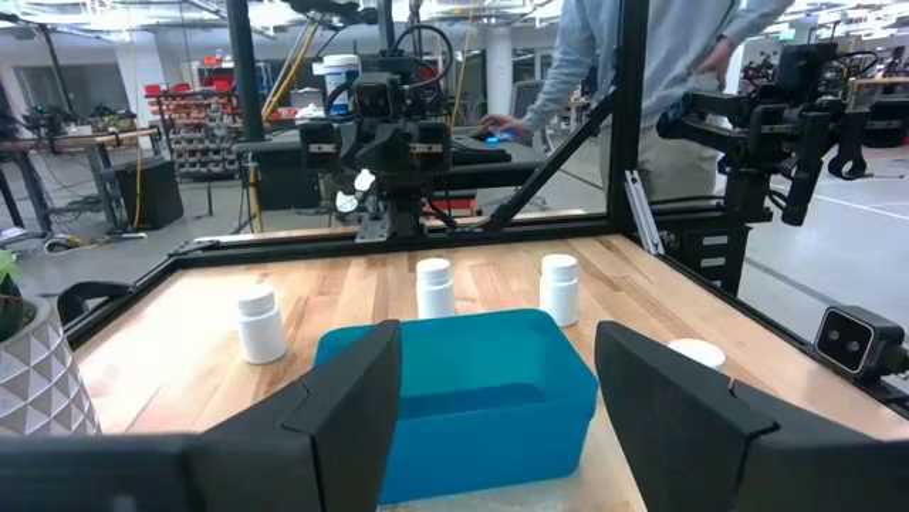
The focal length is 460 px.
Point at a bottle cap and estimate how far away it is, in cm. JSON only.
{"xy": [560, 263], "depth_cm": 58.3}
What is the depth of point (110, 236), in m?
3.759
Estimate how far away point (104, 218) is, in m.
4.132
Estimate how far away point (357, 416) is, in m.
0.073
